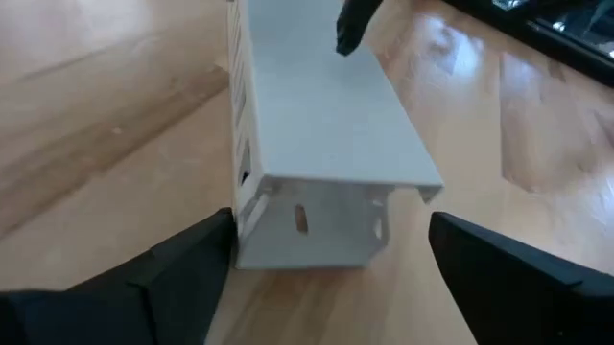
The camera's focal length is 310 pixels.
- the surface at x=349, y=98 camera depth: 11 cm.
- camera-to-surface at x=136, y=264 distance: 7 cm.
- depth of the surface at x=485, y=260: 8 cm.
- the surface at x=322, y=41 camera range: 13 cm.
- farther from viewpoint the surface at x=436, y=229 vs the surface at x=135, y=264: The surface at x=436, y=229.
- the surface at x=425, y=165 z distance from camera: 10 cm.
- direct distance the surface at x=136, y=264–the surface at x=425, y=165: 8 cm.
